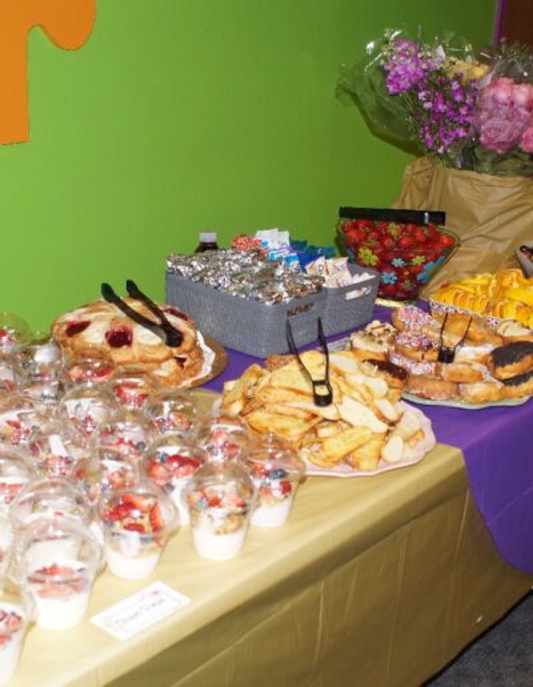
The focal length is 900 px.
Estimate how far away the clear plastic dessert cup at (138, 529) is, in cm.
107.3
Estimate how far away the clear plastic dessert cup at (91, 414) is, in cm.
134.2
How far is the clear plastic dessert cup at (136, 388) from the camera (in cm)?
144.4
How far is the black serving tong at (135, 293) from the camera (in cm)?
172.2
